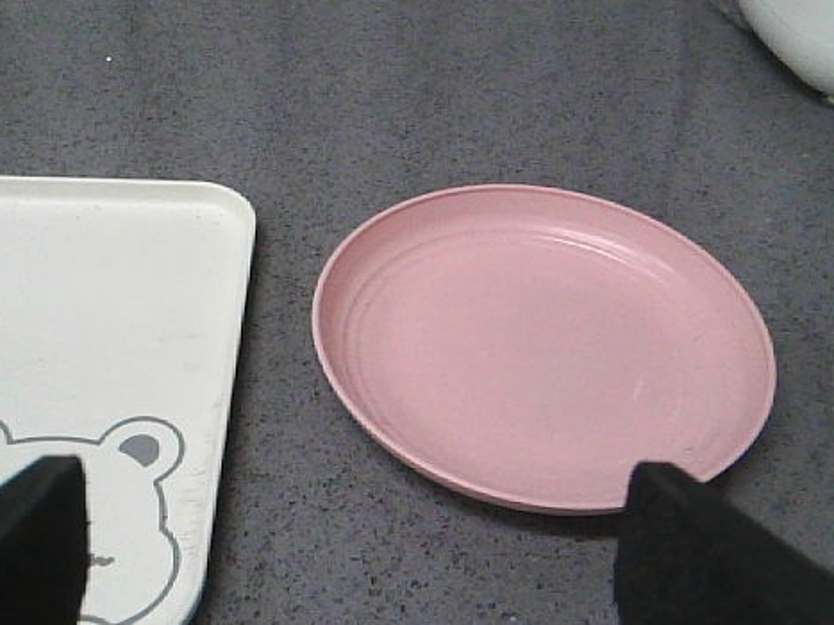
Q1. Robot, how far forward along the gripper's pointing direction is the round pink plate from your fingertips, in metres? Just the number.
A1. 0.277

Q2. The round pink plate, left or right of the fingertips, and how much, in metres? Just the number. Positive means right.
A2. 0.082

